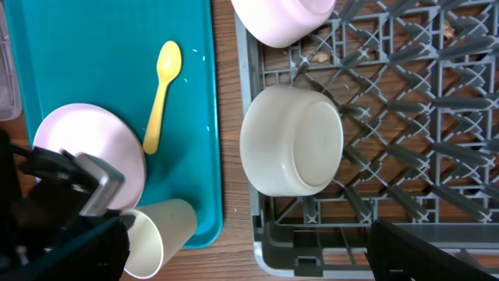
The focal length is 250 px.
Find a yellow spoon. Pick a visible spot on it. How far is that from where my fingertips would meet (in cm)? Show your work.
Where the fingertips would meet: pixel (246, 232), depth ≈ 9.5 cm
Yellow spoon: pixel (161, 94), depth ≈ 34.5 cm
Ahead = object depth − fingertip depth = 34.5 − 9.5 = 25.0 cm
Right of the fingertips ≈ -11.6 cm
Down from the fingertips ≈ -9.7 cm
Total distance = √(ahead² + right² + down²) = √(25.0² + (-11.6)² + (-9.7)²) = 29.2 cm
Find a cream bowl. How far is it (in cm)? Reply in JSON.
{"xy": [292, 140], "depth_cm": 21.1}
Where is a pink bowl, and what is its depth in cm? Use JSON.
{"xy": [281, 19], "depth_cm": 21.7}
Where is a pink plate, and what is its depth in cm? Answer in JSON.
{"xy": [90, 144], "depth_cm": 38.5}
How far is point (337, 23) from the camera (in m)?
0.294
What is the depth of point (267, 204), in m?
0.327
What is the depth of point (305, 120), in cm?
21.8
